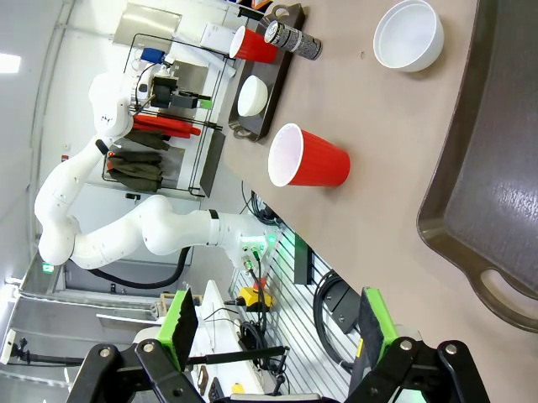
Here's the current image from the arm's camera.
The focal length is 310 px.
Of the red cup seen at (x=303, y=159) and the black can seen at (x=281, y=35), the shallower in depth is the red cup.
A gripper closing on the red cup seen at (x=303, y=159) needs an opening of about 8 centimeters.
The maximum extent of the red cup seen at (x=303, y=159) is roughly 13 centimeters.
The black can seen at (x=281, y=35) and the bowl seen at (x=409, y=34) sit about 26 centimeters from each other.
